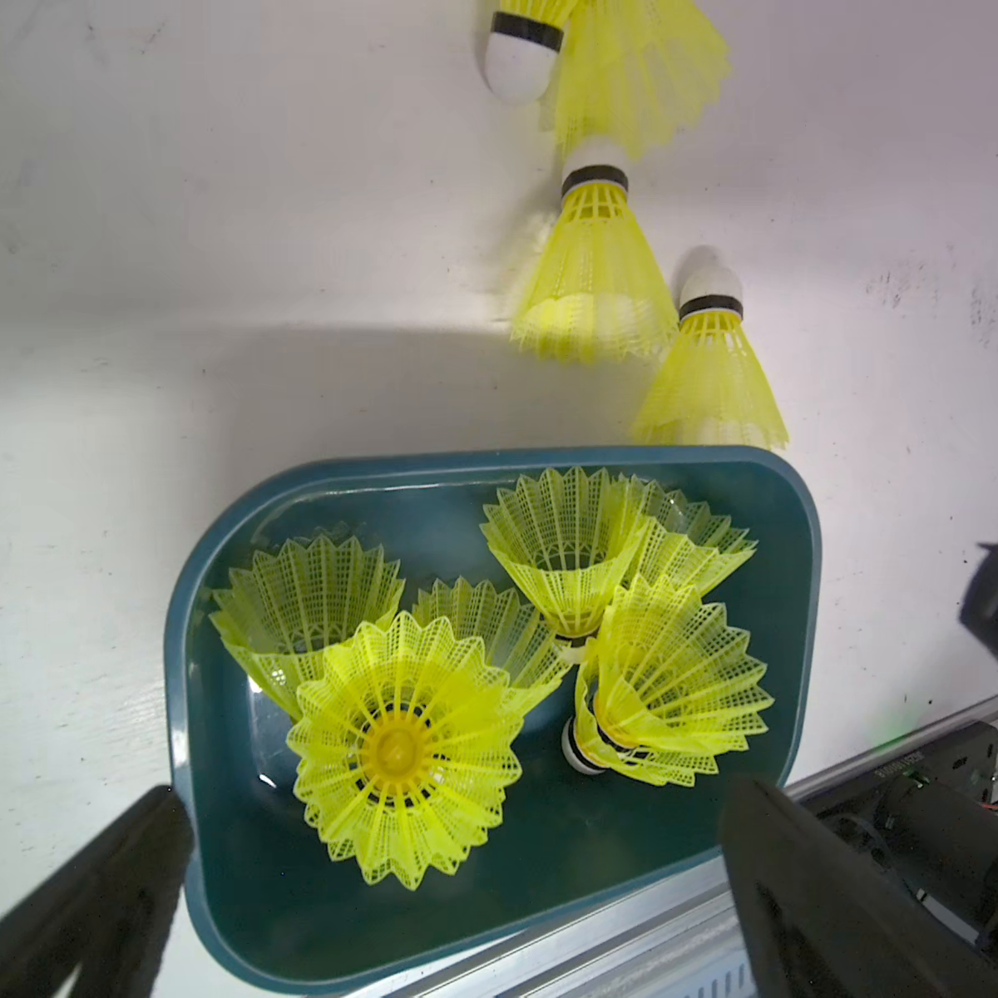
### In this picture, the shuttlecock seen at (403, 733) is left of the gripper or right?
left

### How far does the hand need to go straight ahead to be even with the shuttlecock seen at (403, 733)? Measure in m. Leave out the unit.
0.07

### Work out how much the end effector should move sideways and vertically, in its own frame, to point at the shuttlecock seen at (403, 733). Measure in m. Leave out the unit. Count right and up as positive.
-0.02, -0.06

